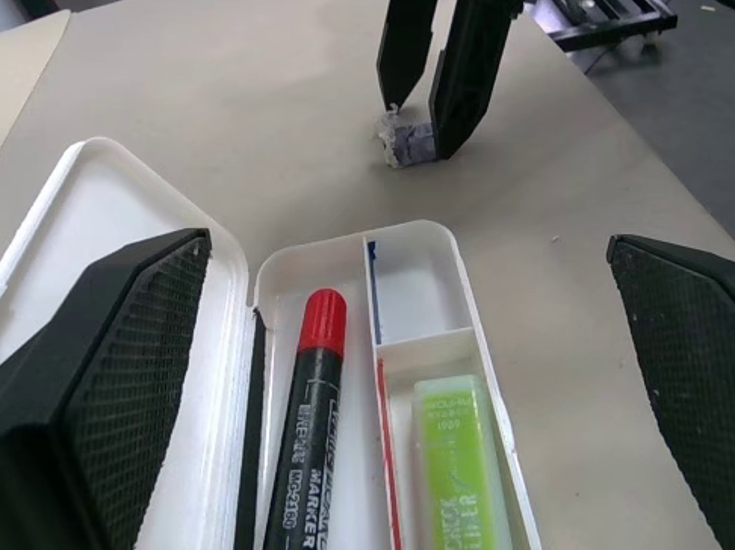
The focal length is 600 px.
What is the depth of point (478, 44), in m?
0.26
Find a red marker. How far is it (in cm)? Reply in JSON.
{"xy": [297, 535], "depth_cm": 16.7}
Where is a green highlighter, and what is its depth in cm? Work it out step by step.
Pixel: (465, 506)
Opposite edges: (419, 478), (499, 473)
Size in pixels = √((499 − 419)² + (478 − 473)²) = 80 px
Physical size ≈ 2.3 cm
Distance = focal length × physical size / size in pixels = 600 × 2.3 / 80 = 17.2 cm
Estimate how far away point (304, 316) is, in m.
0.23
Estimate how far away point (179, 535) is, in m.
0.17
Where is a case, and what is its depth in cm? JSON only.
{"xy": [132, 200], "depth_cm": 20.7}
